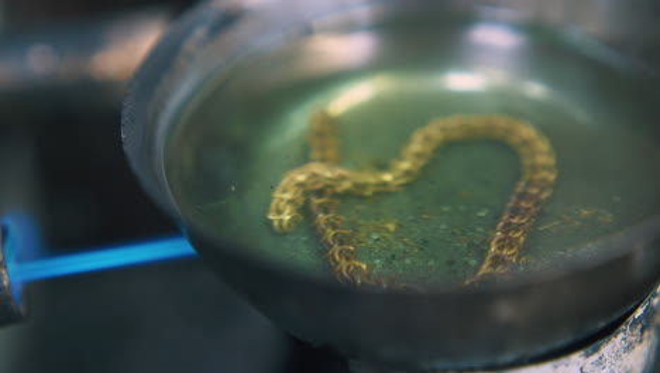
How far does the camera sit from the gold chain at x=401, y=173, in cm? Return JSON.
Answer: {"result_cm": 23.6}
